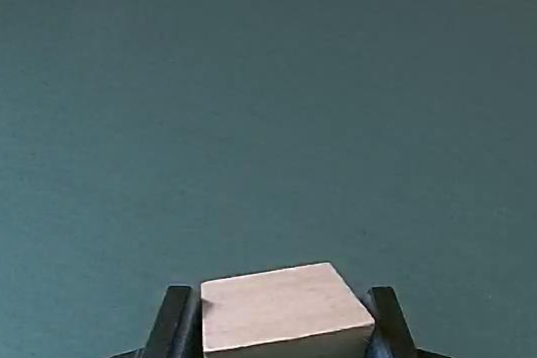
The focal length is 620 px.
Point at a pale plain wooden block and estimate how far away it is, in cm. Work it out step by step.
Location: (286, 328)
Endpoints: (203, 340), (370, 313)
Size in pixels = √((370 - 203)² + (340 - 313)²) = 169 px
True size ≈ 2.8 cm
Distance = focal length · true size / size in pixels = 620 · 2.8 / 169 = 10.3 cm
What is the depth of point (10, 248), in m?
0.156
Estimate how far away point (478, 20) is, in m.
0.249
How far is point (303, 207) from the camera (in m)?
0.174
